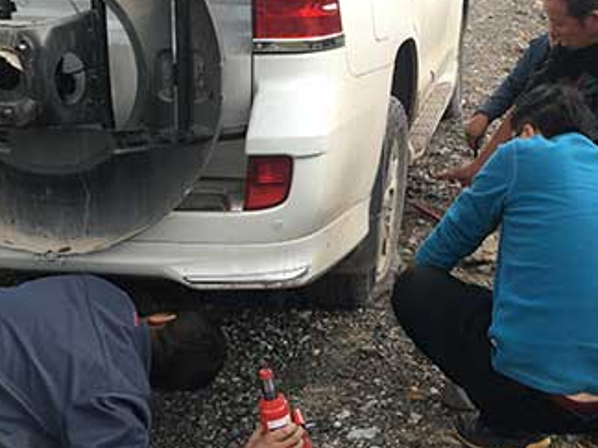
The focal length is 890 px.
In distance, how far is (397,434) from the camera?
283 cm

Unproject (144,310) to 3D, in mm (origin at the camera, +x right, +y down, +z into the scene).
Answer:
(-466, 265, 2785)

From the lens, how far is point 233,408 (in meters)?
2.95

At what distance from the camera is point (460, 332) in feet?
8.78

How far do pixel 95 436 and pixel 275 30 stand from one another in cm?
112

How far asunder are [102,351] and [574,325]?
124 cm

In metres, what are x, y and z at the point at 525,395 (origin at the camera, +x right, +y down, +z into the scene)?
(0.64, 0.49, 2.48)

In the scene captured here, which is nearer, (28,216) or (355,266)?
(28,216)

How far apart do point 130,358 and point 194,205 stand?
18.2 inches

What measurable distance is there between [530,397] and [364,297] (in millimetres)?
1063

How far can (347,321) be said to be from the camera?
3479 mm

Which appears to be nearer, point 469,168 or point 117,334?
point 117,334

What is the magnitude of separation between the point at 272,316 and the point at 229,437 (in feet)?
2.40

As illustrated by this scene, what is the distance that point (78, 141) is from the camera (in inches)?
97.0

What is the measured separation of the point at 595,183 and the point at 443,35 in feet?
8.23

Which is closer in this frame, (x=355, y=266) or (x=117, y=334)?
(x=117, y=334)

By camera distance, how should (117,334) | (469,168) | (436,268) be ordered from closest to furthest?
1. (117,334)
2. (436,268)
3. (469,168)

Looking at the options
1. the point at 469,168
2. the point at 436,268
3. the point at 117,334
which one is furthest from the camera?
the point at 469,168

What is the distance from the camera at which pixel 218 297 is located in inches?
140

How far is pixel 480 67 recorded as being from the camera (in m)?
8.50

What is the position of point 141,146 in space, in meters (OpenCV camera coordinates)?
(-0.42, -0.21, 2.42)

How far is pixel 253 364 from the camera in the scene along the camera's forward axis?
318 centimetres

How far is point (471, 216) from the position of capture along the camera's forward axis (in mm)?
2632
